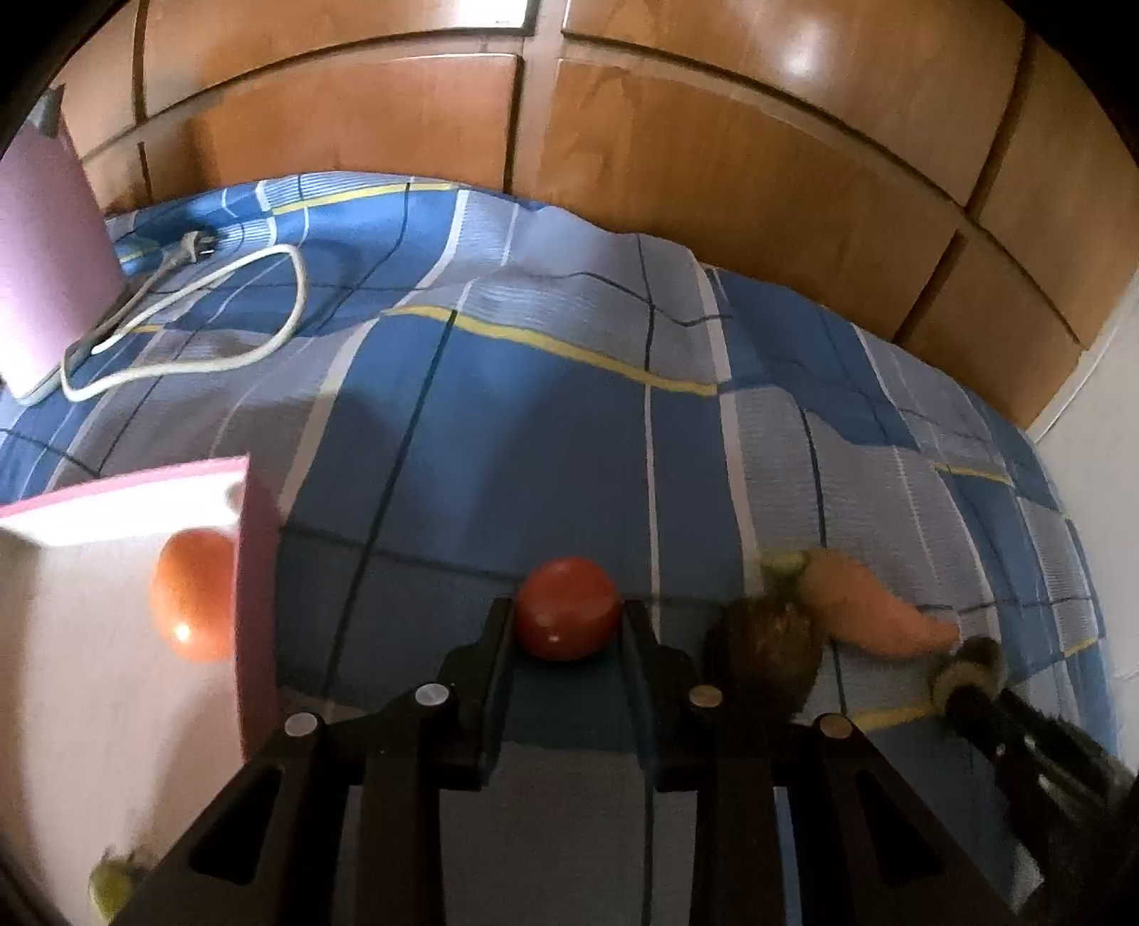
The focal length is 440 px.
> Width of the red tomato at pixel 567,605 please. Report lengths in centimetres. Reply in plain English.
The red tomato at pixel 567,605 measures 2.8 centimetres across.
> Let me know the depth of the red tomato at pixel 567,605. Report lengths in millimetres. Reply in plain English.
The range from the camera to the red tomato at pixel 567,605 is 110 millimetres.
